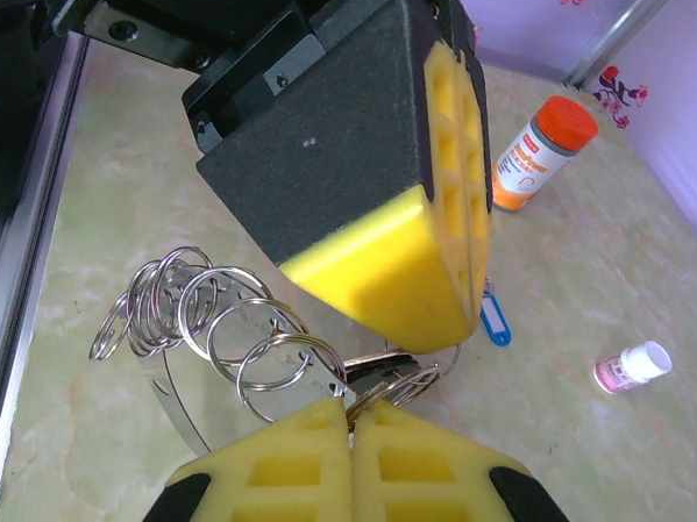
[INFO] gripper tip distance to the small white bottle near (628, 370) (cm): 34.6
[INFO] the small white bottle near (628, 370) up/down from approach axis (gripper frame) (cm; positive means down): 16.4
